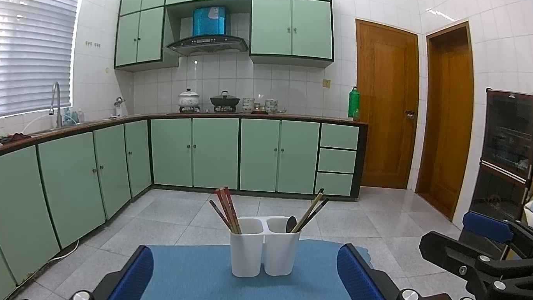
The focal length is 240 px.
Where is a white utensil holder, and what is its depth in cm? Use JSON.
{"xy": [265, 241], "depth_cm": 48.3}
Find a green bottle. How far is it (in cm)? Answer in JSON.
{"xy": [354, 97], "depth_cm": 208.4}
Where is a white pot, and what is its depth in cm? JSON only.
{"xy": [187, 99], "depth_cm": 230.3}
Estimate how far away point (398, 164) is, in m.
2.503
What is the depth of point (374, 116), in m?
2.389
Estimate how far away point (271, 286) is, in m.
0.485
